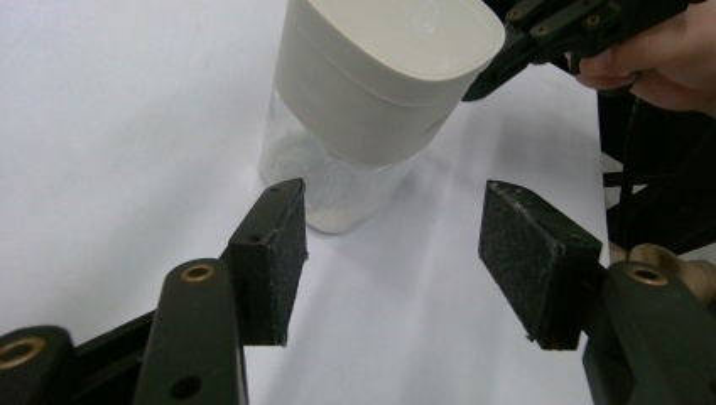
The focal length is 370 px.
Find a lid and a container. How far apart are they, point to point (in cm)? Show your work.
Lid: at (406, 46), depth ~ 13.1 cm
Container: at (380, 63), depth ~ 12.5 cm
Difference across the image ~ 1.3 cm
Depth difference = 13.1 - 12.5 = 0.6 cm
Distance = sqrt(difference across the image**2 + depth difference**2) = sqrt(1.3**2 + 0.6**2) = 1.4 cm
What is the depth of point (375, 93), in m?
0.133
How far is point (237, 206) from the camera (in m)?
0.200
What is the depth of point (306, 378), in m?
0.166
